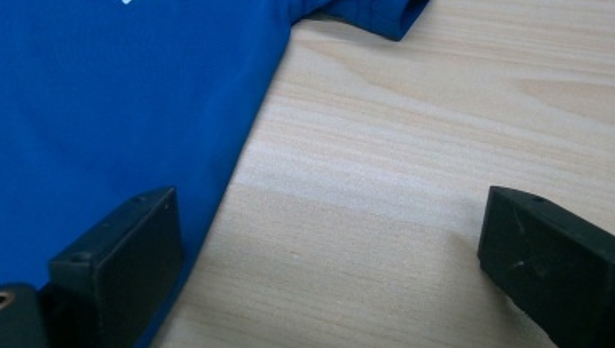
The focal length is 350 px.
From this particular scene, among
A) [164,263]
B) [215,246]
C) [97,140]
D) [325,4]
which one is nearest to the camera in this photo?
[164,263]

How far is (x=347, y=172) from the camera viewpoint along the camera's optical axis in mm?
116

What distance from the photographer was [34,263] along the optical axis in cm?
10.3

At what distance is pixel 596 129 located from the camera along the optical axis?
12.3 cm

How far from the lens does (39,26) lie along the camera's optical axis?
0.156 metres

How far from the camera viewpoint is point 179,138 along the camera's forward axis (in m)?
0.124

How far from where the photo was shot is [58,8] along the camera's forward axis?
16.1 cm

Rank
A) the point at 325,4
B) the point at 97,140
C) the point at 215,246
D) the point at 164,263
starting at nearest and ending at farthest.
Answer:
the point at 164,263 → the point at 215,246 → the point at 97,140 → the point at 325,4

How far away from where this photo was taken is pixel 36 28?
0.155 m

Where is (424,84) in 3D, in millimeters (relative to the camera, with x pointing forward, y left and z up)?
(135, -45, 34)

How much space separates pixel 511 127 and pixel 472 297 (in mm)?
63

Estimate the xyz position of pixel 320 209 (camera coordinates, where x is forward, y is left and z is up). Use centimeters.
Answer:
(11.0, -0.4, -1.1)

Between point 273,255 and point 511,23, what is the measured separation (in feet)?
0.459

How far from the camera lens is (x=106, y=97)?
135mm

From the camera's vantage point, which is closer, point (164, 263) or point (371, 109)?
point (164, 263)

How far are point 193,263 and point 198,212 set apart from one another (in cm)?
1.6

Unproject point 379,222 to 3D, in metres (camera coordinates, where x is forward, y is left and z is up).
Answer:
(0.107, -0.022, -0.015)

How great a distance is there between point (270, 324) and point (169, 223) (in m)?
0.039

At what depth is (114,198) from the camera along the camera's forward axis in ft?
0.373

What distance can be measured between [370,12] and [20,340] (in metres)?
0.145

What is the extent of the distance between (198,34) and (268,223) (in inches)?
3.71

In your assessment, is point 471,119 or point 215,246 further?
point 471,119
